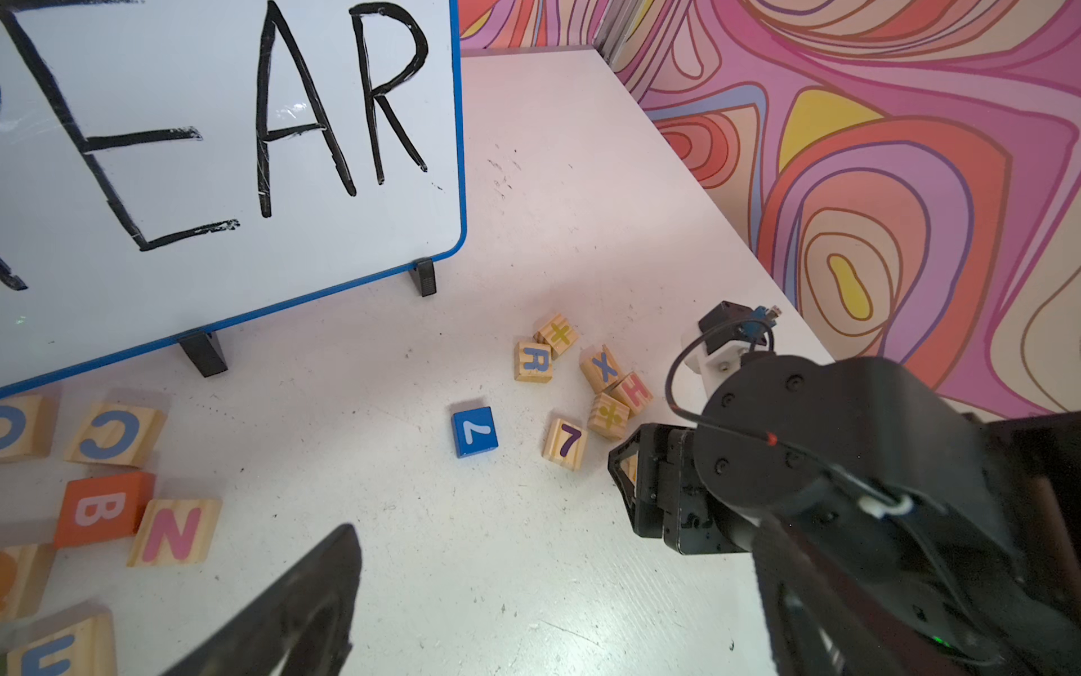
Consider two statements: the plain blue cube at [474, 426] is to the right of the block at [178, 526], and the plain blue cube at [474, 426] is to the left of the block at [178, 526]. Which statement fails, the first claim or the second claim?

the second claim

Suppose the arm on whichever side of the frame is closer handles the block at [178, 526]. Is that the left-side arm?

yes

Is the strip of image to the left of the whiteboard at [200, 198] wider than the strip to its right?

no

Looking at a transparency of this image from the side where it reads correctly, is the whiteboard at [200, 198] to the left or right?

left

